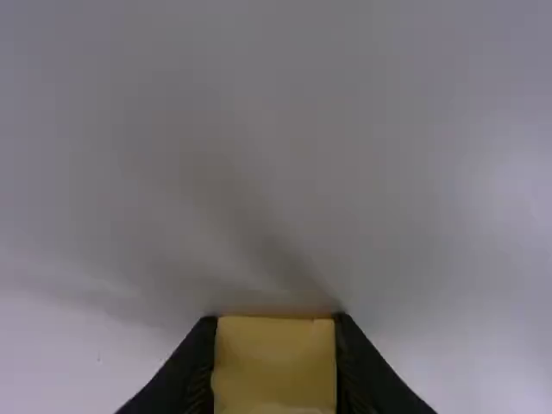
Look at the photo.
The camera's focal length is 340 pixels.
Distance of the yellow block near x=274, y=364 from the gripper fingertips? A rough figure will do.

about 11 mm

